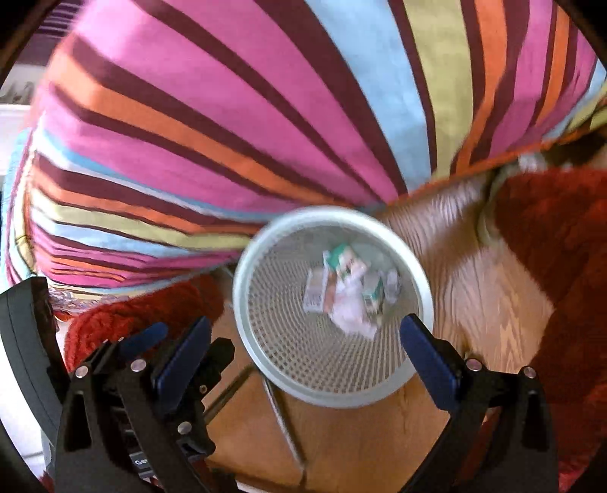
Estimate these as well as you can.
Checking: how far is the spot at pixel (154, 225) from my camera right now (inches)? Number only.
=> 7.0
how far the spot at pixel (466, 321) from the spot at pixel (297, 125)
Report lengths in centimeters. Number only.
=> 46.4
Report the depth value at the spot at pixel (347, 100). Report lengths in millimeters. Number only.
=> 99
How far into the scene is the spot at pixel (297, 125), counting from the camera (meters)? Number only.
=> 0.112
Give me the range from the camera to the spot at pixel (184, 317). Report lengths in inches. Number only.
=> 13.8
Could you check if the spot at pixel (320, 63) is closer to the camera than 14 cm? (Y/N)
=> Y
